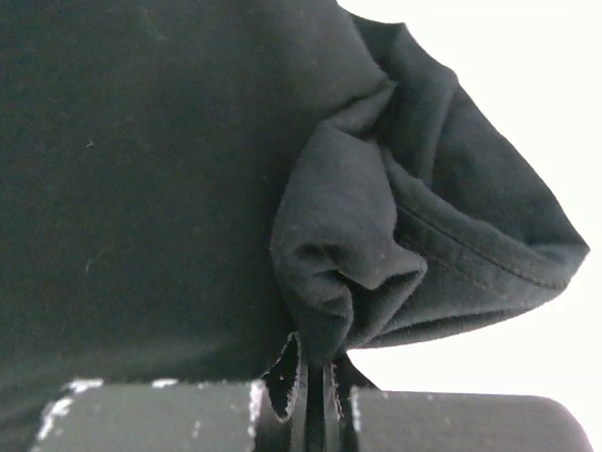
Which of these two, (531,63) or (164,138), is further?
(531,63)

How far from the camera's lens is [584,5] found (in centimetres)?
25.1

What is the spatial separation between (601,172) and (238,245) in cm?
24.6

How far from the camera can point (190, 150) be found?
146 mm

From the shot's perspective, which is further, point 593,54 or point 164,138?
point 593,54

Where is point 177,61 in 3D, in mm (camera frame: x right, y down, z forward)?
(-42, -56, 137)

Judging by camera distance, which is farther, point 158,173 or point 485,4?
point 485,4

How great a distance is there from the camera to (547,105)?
0.27 m

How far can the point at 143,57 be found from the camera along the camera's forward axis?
0.14 metres

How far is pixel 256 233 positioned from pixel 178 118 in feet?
0.16

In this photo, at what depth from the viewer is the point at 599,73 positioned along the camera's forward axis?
248mm

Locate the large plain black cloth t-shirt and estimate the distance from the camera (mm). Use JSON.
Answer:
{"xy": [132, 137], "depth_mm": 145}

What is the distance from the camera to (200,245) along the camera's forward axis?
150 millimetres

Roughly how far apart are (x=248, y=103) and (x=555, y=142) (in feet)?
0.75

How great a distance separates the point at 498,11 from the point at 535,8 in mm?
23

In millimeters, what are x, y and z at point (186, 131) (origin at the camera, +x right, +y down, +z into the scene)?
(-41, -34, 144)

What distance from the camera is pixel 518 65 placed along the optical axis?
0.27 metres

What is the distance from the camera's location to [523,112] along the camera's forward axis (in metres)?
0.27
